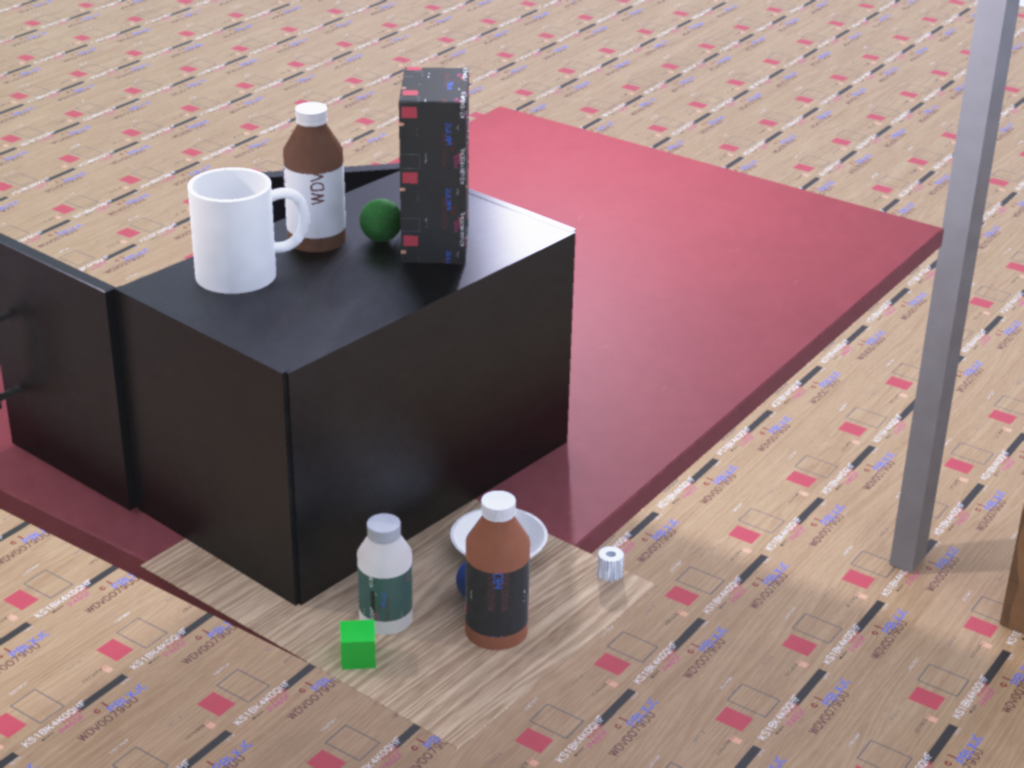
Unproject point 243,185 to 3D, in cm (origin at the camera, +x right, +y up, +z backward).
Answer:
(-25.6, 18.9, -165.7)

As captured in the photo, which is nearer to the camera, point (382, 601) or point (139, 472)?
point (382, 601)

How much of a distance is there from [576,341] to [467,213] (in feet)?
1.304

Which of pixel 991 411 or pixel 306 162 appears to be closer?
pixel 306 162

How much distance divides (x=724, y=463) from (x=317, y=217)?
177.7 cm

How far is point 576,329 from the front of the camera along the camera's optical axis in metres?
2.114

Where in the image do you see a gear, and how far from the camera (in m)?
(610, 564), 1.666 m

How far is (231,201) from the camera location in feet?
5.206

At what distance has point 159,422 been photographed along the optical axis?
1674mm

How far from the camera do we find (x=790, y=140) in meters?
4.741

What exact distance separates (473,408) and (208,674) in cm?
121.5

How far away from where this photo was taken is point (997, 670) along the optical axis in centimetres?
281.9

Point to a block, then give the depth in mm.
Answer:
[357,644], 1543 mm

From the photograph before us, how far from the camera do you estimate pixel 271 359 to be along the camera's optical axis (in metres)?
1.528

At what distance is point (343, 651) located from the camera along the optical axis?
5.070 ft

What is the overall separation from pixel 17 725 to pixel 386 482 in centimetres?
125.9

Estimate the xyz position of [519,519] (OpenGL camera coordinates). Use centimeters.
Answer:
(0.8, -13.6, -173.9)

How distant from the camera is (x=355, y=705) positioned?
2.719 meters

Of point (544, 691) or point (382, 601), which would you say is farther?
point (544, 691)
